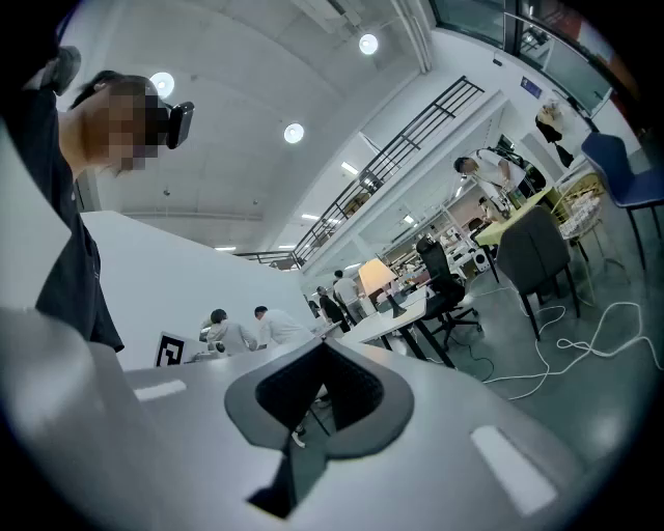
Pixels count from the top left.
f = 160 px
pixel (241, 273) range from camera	238 cm.
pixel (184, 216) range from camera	432 cm.
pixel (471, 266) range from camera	270 cm.
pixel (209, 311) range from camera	166 cm.
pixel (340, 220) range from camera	467 cm.
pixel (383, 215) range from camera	400 cm.
